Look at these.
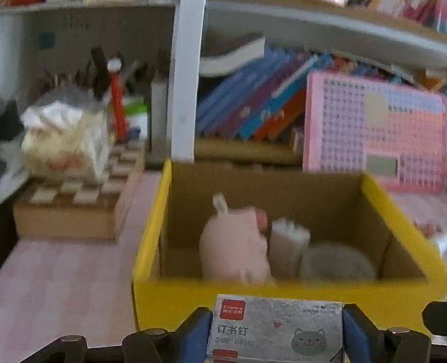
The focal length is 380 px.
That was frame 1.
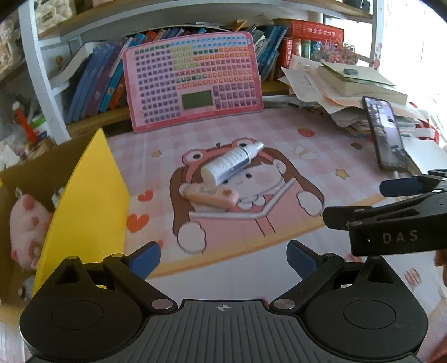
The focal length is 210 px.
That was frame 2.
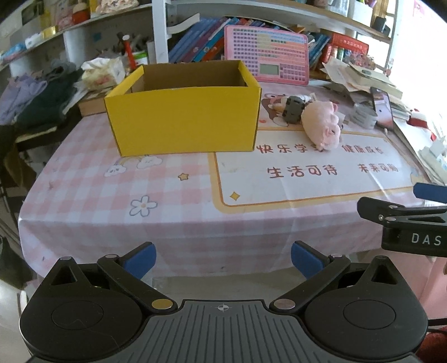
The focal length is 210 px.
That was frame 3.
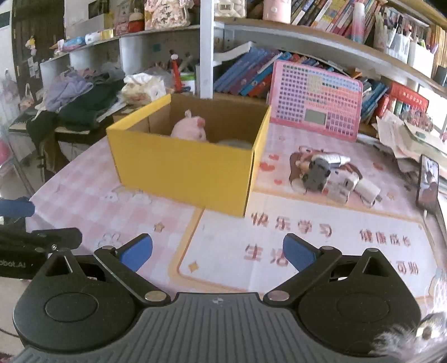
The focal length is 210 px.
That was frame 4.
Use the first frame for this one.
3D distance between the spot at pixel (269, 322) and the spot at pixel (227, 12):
82.9 cm
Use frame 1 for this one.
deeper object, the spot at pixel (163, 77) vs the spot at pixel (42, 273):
The spot at pixel (163, 77)
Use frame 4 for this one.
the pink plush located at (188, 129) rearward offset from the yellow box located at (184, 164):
11.9 cm
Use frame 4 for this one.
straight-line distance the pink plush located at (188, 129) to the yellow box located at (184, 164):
14.6 cm
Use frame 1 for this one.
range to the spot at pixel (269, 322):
13.6 cm
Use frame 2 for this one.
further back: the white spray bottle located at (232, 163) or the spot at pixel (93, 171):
The white spray bottle located at (232, 163)
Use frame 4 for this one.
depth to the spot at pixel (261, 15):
50.2 cm
